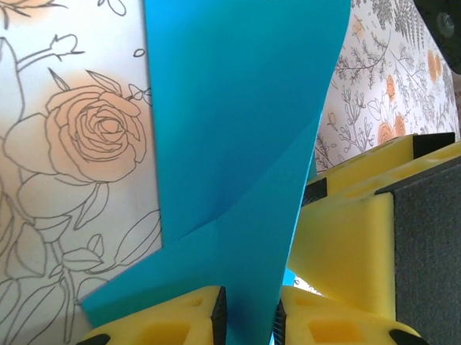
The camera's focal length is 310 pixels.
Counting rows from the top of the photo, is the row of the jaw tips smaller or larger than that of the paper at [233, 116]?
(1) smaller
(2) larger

2

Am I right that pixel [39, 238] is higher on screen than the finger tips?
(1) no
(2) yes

2

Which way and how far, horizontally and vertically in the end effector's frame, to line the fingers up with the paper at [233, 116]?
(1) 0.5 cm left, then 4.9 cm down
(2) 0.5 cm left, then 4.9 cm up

2

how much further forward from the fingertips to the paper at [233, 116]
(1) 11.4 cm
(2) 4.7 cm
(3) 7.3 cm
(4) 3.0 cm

4

